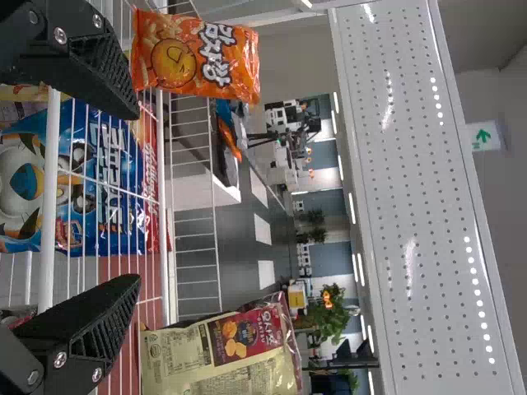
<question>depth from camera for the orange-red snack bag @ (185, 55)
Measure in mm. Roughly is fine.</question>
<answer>~538 millimeters</answer>
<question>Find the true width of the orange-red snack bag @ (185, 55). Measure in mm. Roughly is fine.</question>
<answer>~129 millimeters</answer>
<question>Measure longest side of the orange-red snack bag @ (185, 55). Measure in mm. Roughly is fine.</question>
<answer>~219 millimeters</answer>
